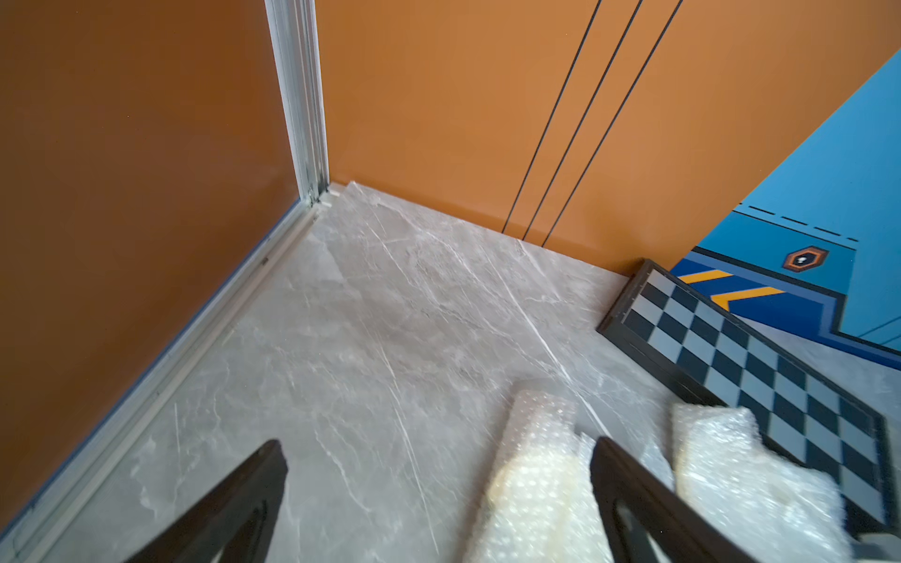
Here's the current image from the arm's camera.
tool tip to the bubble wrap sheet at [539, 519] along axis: 82 millimeters
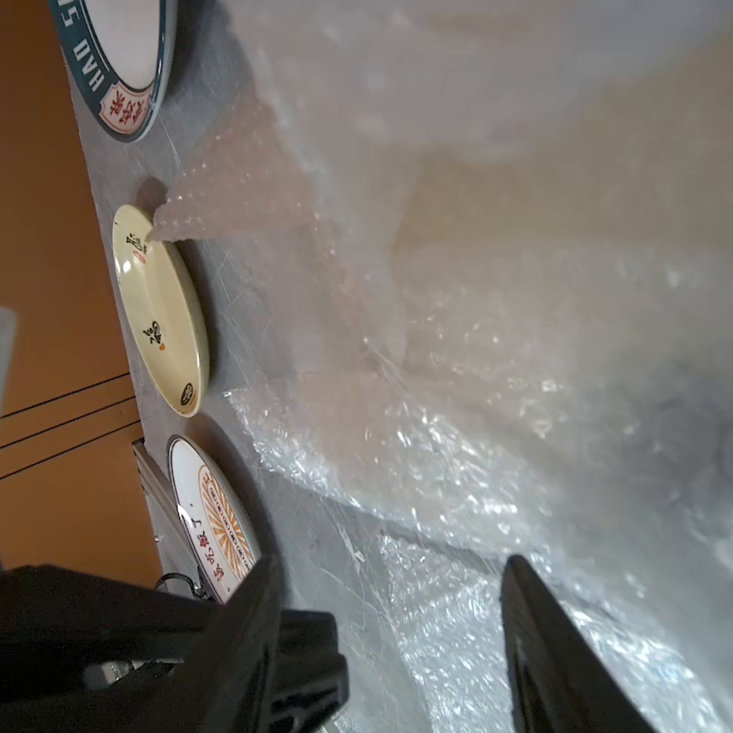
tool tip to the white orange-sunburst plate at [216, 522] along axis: 239 millimeters
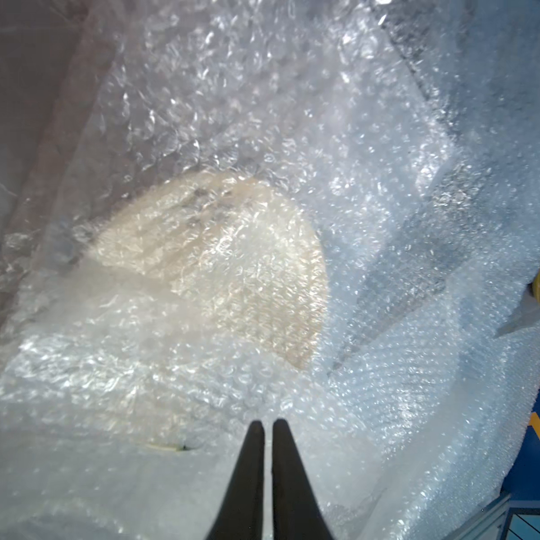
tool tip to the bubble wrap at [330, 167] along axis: 125 millimeters
